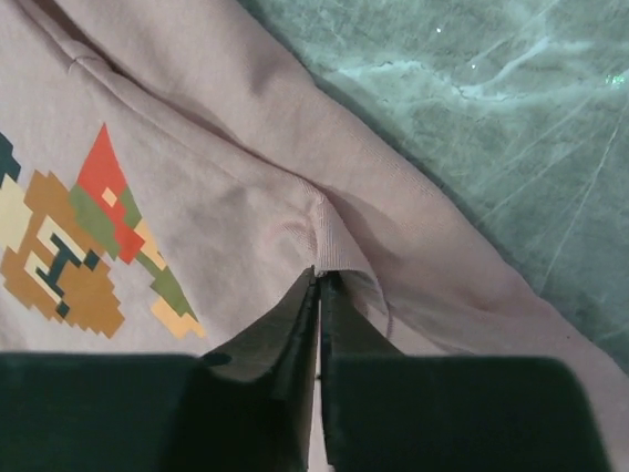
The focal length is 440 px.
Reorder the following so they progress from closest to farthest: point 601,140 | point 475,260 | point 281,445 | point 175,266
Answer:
point 281,445 < point 601,140 < point 475,260 < point 175,266

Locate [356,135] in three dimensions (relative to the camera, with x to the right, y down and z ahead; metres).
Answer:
(0.013, -0.030, 0.131)

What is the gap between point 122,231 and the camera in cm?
20.2

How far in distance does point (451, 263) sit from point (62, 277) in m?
0.208

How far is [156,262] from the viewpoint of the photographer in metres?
0.201

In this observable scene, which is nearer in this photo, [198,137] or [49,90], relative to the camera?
[198,137]

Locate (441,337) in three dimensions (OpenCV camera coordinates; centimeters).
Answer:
(4.2, 3.4, 14.4)

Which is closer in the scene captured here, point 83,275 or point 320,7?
point 320,7

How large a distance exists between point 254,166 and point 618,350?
13.1 centimetres

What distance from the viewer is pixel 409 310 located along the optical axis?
5.70 inches

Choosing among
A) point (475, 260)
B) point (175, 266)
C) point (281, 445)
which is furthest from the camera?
point (175, 266)

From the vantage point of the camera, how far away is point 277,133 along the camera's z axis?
0.139m

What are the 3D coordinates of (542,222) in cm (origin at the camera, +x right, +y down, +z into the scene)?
(6.7, -0.4, 12.5)

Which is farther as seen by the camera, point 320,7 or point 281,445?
point 320,7

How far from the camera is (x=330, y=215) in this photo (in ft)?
0.461

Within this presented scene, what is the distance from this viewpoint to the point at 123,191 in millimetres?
189

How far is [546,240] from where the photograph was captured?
0.416 feet

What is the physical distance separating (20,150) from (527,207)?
21.8cm

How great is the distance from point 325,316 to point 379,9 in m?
0.085

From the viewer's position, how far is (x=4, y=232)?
0.804ft

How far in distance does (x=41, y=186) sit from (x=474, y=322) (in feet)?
0.667

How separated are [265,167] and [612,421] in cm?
13.7

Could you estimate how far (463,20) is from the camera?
111 millimetres
